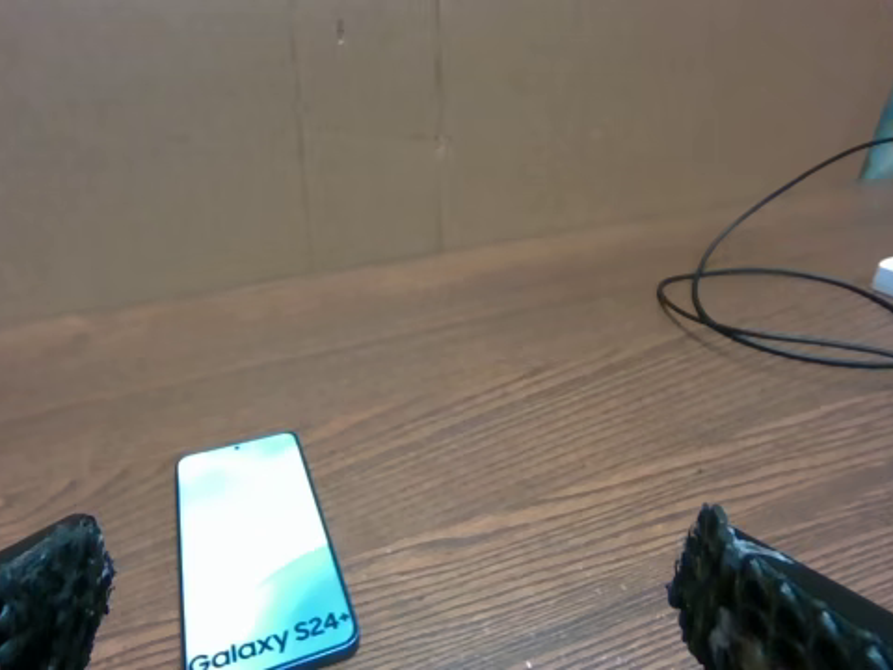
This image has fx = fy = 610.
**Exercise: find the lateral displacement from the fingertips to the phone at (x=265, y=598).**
That's 6.4cm to the left.

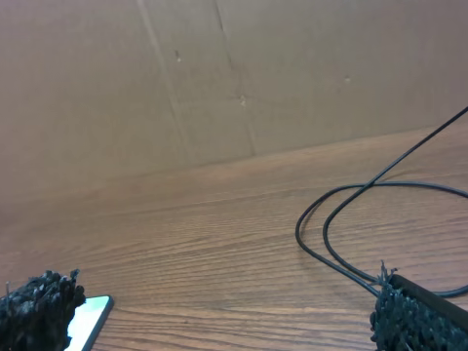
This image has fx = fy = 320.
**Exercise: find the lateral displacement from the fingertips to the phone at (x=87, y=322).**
That's 15.9cm to the left.

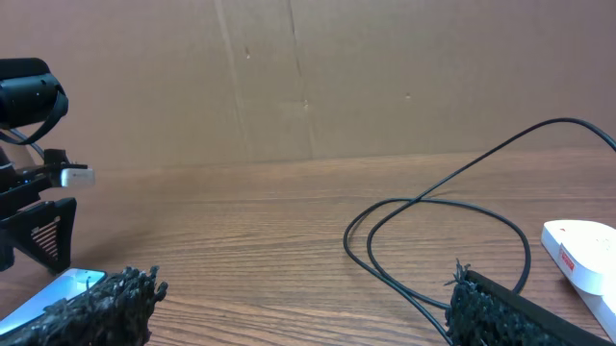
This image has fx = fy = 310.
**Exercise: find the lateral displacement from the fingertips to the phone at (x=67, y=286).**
That's 30.7cm to the left.

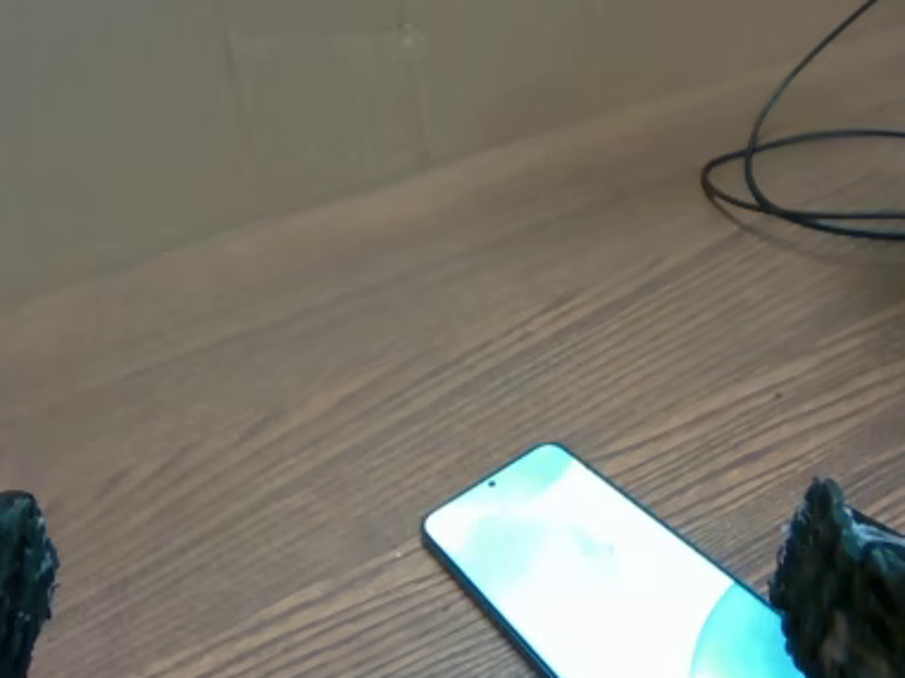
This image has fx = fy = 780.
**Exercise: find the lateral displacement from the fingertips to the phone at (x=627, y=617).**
That's 6.8cm to the right.

